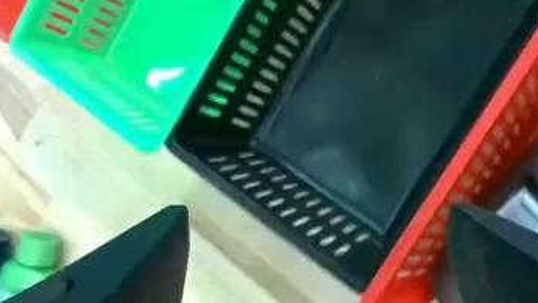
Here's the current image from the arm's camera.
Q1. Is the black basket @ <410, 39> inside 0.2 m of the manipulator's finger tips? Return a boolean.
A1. True

